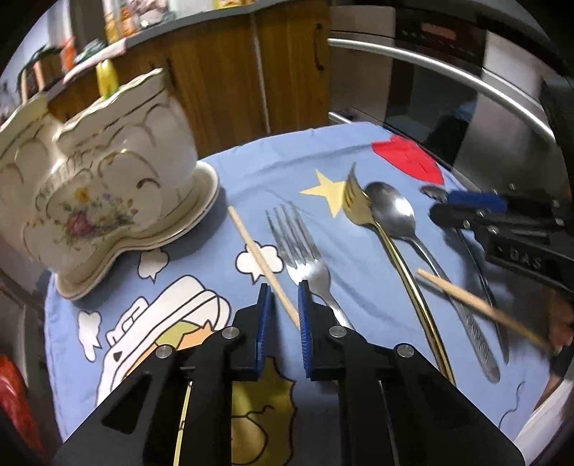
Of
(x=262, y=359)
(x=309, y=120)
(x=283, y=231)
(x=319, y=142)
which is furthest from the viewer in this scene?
(x=309, y=120)

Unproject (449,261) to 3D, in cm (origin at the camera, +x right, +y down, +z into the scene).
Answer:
(11.7, 1.8, 12.8)

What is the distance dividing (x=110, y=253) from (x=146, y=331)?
65 millimetres

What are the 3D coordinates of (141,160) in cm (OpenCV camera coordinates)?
(-7.7, -4.0, 9.2)

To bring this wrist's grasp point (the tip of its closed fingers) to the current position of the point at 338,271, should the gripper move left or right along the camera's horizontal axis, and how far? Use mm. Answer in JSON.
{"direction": "right", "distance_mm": 32}

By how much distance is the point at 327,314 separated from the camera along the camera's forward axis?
3.69 inches

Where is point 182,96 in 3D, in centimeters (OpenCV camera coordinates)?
(-43.1, -57.9, 69.9)

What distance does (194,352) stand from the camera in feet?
0.224

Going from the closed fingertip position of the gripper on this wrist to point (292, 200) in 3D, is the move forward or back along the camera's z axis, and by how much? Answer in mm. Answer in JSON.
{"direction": "forward", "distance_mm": 42}

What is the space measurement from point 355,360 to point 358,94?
1.863 feet

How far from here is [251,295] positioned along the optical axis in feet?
0.426

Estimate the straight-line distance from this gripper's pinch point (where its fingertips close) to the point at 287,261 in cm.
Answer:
2.2

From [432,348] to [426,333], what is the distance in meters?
0.010

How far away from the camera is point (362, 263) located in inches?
5.35

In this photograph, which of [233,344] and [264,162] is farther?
[264,162]

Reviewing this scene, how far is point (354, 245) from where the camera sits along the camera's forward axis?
14.4 cm

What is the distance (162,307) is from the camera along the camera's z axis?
4.95 inches

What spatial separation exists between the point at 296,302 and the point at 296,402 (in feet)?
0.190

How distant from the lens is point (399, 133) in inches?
16.04

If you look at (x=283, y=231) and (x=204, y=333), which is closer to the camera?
(x=204, y=333)

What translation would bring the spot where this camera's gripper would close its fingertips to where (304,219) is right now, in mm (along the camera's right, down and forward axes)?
(13, -47, 30)

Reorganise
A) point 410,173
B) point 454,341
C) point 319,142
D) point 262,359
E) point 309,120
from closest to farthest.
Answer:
point 262,359 → point 454,341 → point 410,173 → point 319,142 → point 309,120

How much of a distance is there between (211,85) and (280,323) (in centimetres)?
97.2

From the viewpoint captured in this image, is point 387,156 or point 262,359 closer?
point 262,359

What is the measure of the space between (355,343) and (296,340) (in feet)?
0.159

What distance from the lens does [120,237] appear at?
12.7 centimetres

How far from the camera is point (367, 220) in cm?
15.0
